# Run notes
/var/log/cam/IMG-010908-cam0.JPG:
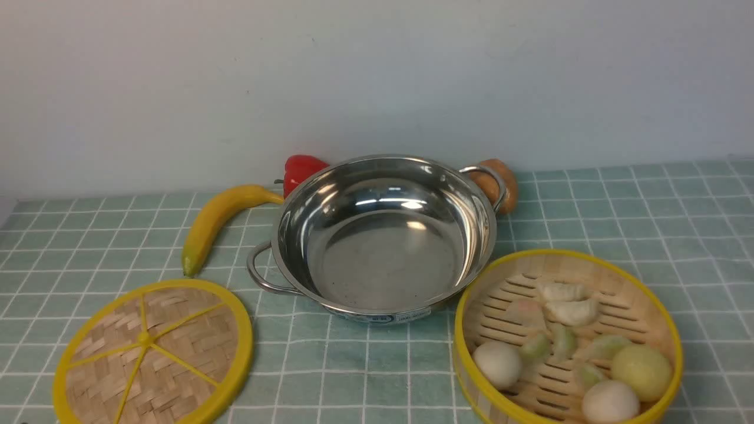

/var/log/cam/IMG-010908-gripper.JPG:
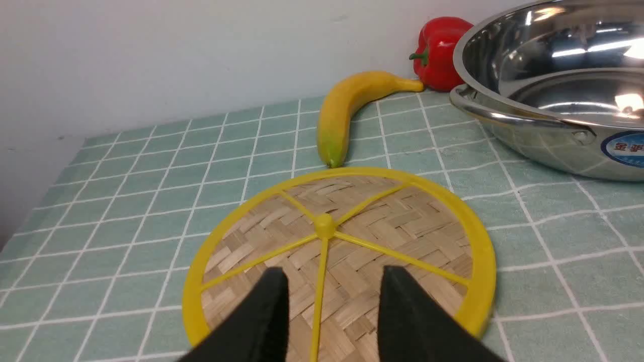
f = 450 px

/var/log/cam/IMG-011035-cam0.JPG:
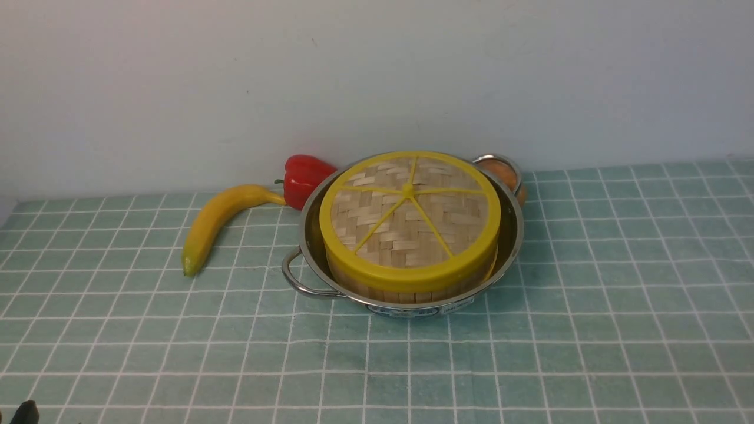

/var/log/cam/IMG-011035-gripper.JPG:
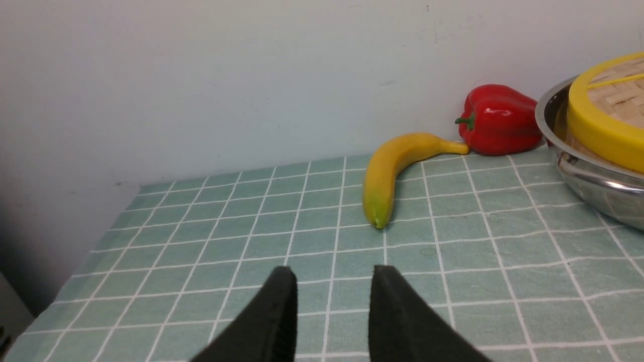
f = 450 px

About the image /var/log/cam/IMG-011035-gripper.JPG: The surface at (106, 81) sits 55 cm from the camera.
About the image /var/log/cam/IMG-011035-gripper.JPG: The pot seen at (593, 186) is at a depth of 35 cm.
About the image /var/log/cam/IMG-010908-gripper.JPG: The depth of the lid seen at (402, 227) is 32 cm.
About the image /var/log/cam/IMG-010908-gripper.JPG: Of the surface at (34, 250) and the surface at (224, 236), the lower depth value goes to the surface at (224, 236).
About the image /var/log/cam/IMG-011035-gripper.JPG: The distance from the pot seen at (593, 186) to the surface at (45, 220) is 70 cm.
